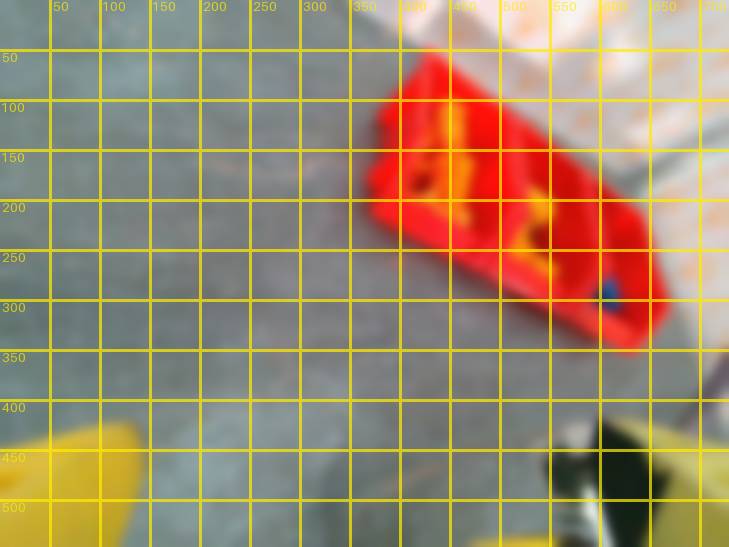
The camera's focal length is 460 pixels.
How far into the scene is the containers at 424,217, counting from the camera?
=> About 38.5 cm from the camera.
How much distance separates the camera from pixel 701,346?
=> Roughly 72.2 cm.
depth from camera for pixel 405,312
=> Its depth is about 38.6 cm.
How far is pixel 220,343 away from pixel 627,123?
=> Looks like 77.6 cm.
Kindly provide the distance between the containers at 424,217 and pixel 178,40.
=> Around 24.7 cm, point to point.
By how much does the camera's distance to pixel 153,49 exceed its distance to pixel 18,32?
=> Just about 5.6 cm.
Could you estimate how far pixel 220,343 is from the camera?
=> Close to 28.5 cm.
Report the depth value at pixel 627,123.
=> It's roughly 76.9 cm from the lens.
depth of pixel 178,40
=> Roughly 36.7 cm.
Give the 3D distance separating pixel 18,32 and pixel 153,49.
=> I'd say 8.5 cm.
